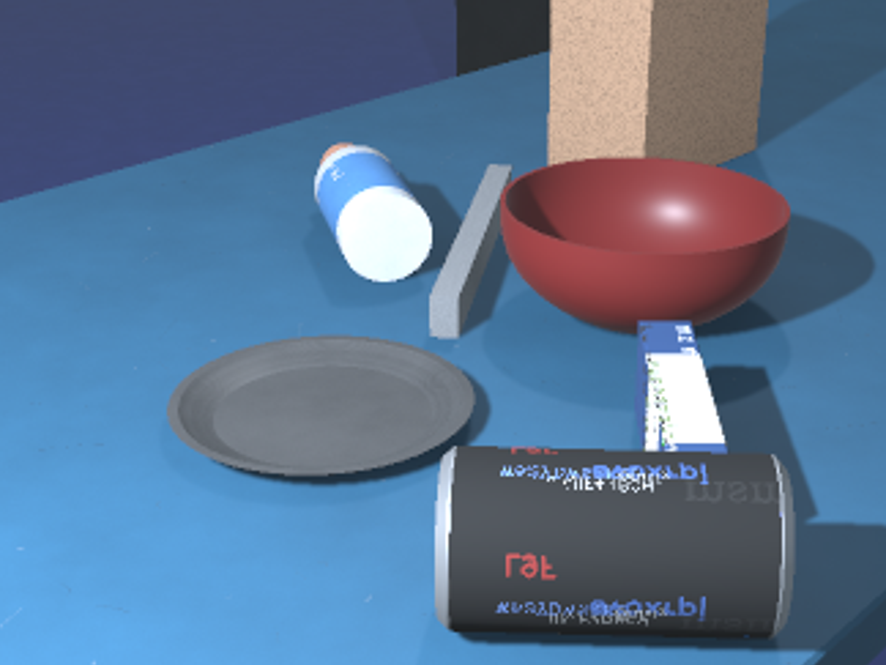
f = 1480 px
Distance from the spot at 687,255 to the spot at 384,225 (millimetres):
188 millimeters
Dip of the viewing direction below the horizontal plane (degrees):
25 degrees
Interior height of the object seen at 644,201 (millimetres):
56 millimeters
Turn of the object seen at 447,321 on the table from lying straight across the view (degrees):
80 degrees
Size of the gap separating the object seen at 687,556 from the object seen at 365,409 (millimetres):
70 millimeters
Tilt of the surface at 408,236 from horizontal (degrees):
90 degrees
